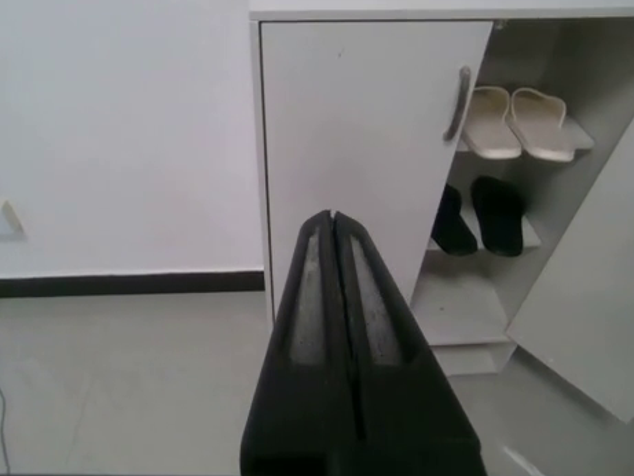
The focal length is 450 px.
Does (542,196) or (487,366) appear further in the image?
(487,366)

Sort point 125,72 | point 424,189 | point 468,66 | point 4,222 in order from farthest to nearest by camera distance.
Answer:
1. point 4,222
2. point 125,72
3. point 424,189
4. point 468,66

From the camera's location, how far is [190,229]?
1.046m

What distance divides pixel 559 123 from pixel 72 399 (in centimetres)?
110.3

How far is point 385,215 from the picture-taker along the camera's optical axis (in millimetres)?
680

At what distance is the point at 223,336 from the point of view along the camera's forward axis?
3.628 ft

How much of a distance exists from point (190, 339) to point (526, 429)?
31.46 inches

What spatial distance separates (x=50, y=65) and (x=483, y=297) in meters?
0.993

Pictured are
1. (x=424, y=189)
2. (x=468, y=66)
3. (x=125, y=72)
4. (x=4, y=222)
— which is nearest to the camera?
(x=468, y=66)

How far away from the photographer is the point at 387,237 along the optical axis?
712 mm

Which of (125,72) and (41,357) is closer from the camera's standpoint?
(125,72)

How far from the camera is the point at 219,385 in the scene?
1.020m

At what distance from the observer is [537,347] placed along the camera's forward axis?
92.6cm

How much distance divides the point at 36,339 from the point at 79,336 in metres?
0.104

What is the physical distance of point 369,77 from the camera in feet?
1.707

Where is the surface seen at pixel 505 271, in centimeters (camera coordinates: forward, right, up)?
(101.2, 41.3, -7.5)

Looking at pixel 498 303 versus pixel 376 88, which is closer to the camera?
pixel 376 88

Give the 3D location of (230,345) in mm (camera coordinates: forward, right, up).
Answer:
(1090, -213, -264)

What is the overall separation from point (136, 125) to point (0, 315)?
2.207 ft

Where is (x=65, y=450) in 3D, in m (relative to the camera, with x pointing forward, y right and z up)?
(0.905, -0.528, -0.445)

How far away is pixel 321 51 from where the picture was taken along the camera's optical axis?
0.491 metres

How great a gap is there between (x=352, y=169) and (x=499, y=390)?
29.38 inches

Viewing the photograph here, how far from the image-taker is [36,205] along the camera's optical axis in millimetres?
958
